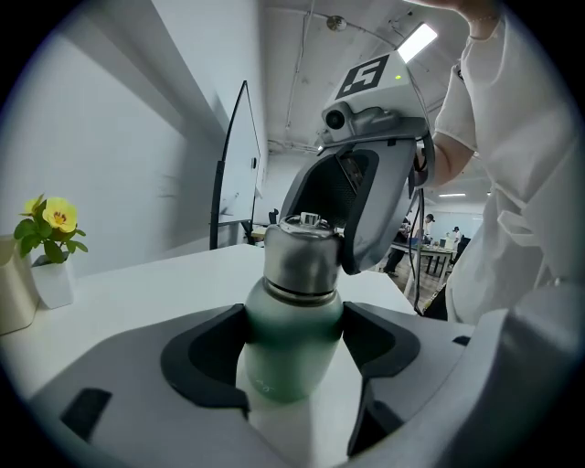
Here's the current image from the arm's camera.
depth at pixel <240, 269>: 0.347 m.
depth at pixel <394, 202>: 0.058 m.
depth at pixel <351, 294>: 0.274 m.
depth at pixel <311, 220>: 0.085 m.
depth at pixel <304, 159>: 4.643 m.
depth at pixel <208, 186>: 1.026 m.
